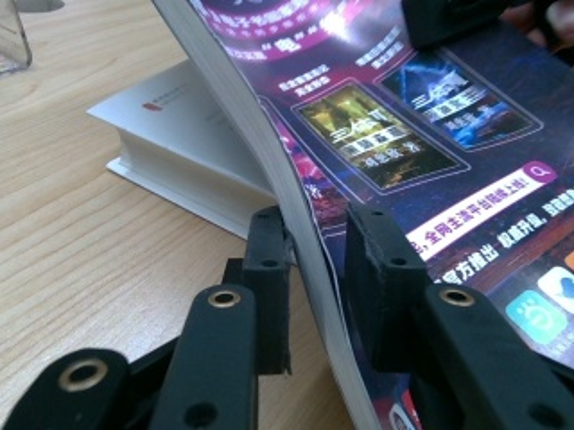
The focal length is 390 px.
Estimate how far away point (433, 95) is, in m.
0.172
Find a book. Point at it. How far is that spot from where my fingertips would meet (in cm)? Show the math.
Where the fingertips would meet: pixel (312, 241), depth ~ 11.4 cm
Book: pixel (187, 156), depth ~ 15.8 cm
Ahead = object depth - fingertip depth = 15.8 - 11.4 = 4.4 cm
Right of the fingertips ~ -4.7 cm
Down from the fingertips ~ -3.1 cm
Straight-line distance = sqrt(ahead**2 + right**2 + down**2) = sqrt(4.4**2 + (-4.7)**2 + (-3.1)**2) = 7.1 cm
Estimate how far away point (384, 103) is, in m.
0.170
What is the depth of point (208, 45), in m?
0.100
